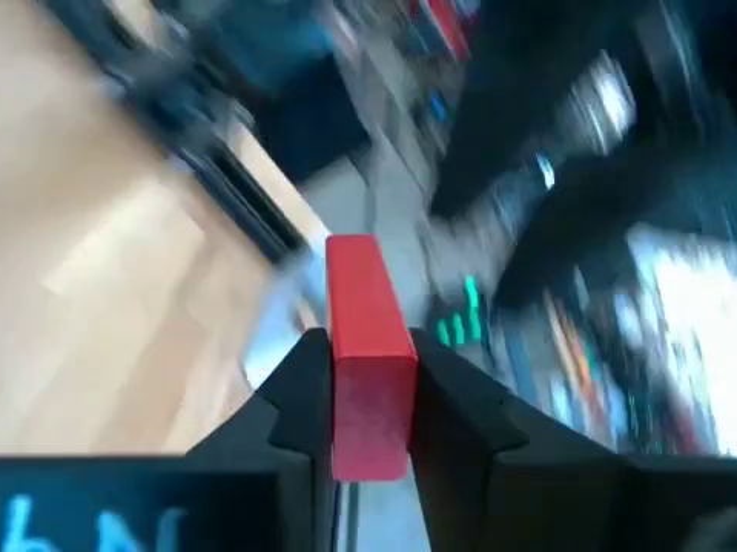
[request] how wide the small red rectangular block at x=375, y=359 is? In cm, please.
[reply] My estimate is 1.4 centimeters.
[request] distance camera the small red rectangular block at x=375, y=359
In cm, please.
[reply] Its depth is about 8.9 centimeters.
